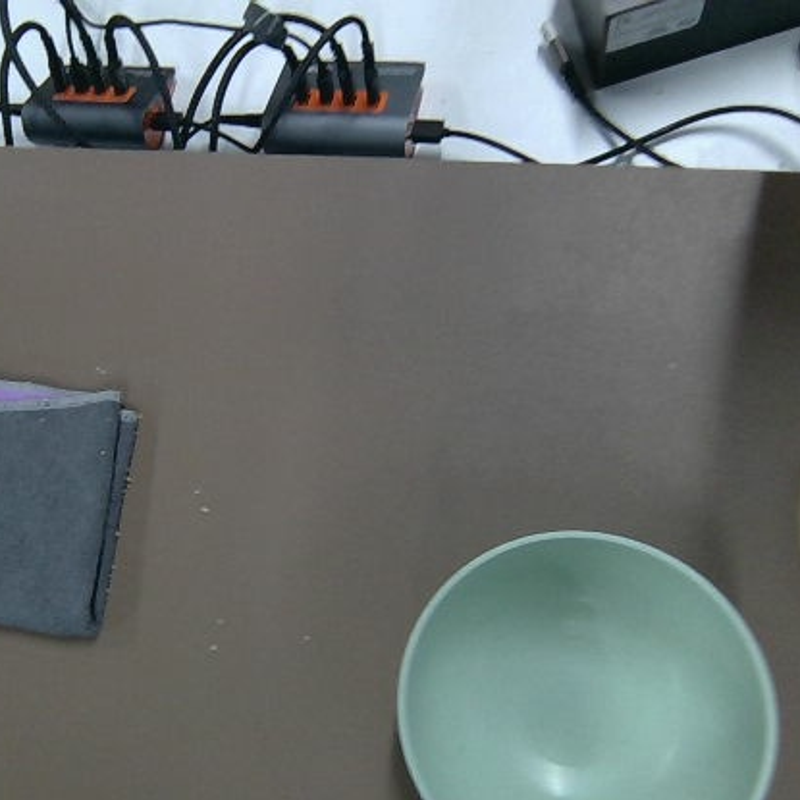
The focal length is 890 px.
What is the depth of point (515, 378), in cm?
41.6
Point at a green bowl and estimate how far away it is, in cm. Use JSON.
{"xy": [586, 714], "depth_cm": 37.6}
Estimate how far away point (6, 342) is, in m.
0.494
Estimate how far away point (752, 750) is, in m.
0.319
